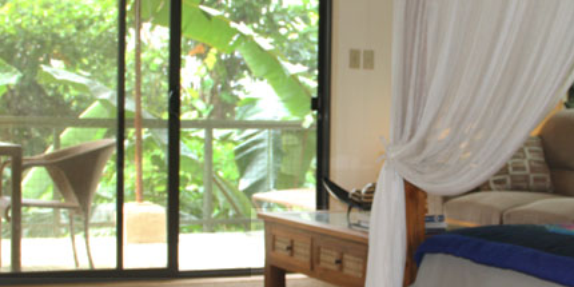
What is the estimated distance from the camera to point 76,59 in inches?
197

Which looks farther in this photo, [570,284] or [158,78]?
[158,78]

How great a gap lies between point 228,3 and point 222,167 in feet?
3.17

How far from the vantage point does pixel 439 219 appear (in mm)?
3552

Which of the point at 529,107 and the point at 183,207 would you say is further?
the point at 183,207

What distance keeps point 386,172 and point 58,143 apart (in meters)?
2.74

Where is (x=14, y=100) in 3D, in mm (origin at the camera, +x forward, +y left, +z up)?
(4879, 1469, 231)

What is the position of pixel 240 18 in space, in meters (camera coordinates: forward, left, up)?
(5.45, 0.27, 0.74)

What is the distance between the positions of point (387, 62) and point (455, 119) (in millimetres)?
3185

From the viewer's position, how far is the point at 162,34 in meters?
5.20

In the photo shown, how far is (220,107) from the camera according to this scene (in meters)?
5.42

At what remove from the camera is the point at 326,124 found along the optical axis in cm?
562

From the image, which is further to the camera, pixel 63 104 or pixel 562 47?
pixel 63 104

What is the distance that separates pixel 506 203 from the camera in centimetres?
495

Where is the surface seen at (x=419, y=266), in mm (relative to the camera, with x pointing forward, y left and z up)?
(2787, -399, -370)

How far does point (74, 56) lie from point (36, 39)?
220 millimetres

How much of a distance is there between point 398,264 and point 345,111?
295 cm

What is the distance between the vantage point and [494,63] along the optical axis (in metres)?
2.48

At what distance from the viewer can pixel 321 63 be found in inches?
222

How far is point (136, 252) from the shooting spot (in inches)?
204

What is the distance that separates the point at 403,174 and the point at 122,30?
2.80 meters
